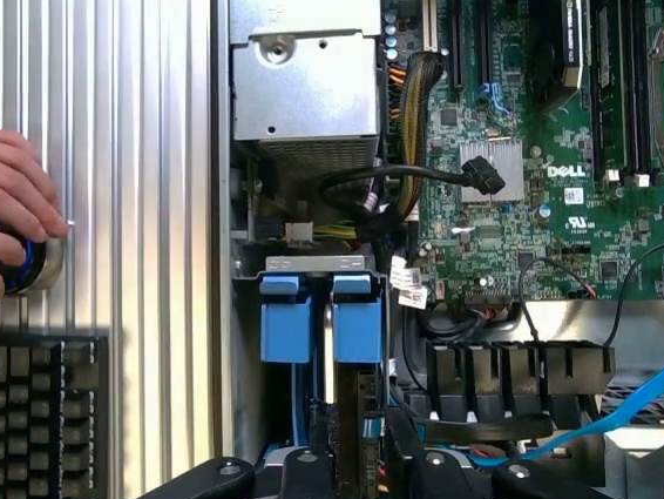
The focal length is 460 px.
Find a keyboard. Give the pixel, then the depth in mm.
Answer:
(19, 420), 338 mm

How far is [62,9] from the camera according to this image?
388 millimetres

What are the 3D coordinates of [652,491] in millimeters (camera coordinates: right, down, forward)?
(157, 119, 228)

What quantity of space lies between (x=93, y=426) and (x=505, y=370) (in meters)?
0.30

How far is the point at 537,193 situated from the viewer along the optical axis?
0.34m

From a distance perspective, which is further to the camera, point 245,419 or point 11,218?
point 11,218

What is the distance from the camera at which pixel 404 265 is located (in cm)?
28.5

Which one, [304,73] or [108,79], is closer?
[304,73]

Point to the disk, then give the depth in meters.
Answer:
(330, 355), 0.212 meters

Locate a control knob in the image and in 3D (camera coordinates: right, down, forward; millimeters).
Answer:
(31, 264), at (-237, 12, 356)

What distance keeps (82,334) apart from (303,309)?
0.26 metres

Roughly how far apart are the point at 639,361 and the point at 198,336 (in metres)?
0.34

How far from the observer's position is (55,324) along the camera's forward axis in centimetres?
37.7

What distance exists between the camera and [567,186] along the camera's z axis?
336 mm

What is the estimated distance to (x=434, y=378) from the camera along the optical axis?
26.7 centimetres

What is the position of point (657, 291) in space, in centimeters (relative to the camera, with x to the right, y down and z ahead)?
(23.2, 3.0, 33.1)

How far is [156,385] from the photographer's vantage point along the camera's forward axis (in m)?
0.37

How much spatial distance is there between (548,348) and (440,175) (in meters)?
0.12

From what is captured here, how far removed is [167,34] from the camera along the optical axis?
0.38 meters

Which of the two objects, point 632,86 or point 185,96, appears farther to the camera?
point 185,96
